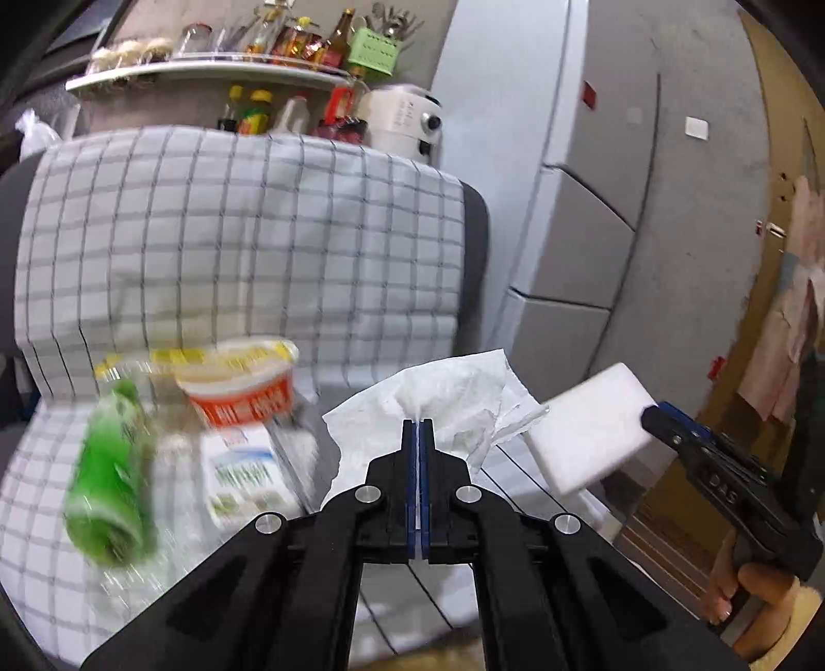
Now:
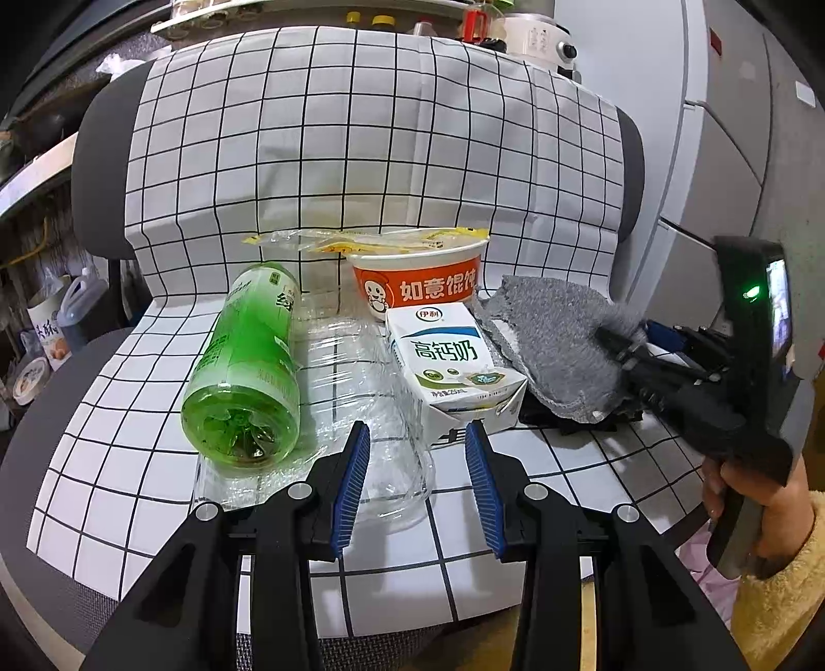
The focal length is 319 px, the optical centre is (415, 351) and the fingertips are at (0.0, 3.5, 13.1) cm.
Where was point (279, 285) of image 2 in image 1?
[124, 416]
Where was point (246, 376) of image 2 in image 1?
[99, 506]
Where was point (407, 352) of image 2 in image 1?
[210, 477]
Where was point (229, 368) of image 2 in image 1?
[87, 499]
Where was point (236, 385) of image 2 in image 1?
[93, 514]
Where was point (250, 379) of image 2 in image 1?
[102, 508]
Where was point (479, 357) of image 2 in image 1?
[269, 478]
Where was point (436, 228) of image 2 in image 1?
[259, 342]
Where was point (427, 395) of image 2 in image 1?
[215, 519]
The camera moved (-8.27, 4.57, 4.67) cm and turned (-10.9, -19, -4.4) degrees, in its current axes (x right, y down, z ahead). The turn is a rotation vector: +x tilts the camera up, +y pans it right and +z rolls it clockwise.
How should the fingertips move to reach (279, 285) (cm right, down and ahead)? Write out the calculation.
Match in image 1: (124, 416)
Lens distortion: too large to triangulate
Depth by eye ≈ 22.6 cm
Right of the camera ≈ -10.5 cm
Down from the camera ≈ -5.1 cm
From the fingertips = (right, down, depth) - fingertips = (-10.5, -5.1, 22.6) - (0.0, 3.5, 13.1) = (-10.5, -8.6, 9.5) cm
Would the fingertips close on that exact spot? no
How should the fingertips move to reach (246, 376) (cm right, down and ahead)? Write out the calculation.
Match in image 1: (99, 506)
Lens distortion: too large to triangulate
Depth by eye ≈ 13.4 cm
Right of the camera ≈ -7.9 cm
Down from the camera ≈ 1.1 cm
From the fingertips = (right, down, depth) - fingertips = (-7.9, 1.1, 13.4) - (0.0, 3.5, 13.1) = (-7.9, -2.4, 0.3) cm
Would the fingertips close on that exact spot? no
